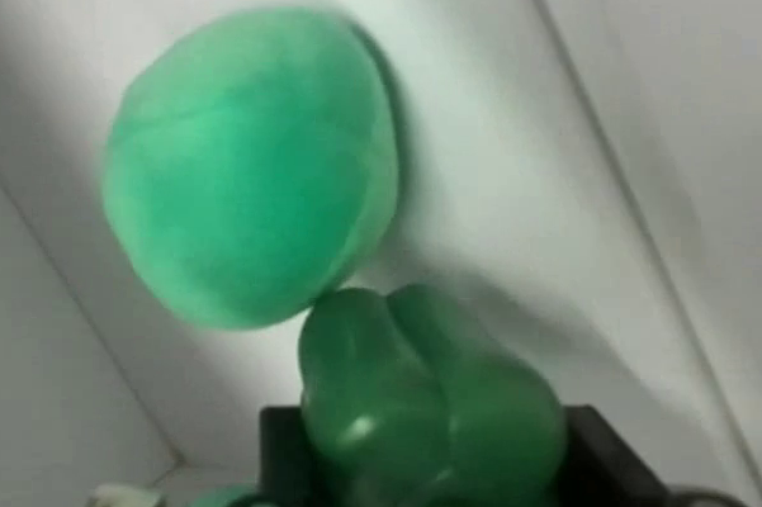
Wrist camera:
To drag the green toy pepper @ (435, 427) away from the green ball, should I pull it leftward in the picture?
No.
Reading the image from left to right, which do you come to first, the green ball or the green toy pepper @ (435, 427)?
The green ball.
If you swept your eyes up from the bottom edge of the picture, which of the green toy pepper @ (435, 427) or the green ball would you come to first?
The green toy pepper.
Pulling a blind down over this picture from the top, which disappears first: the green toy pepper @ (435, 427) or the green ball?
The green ball.
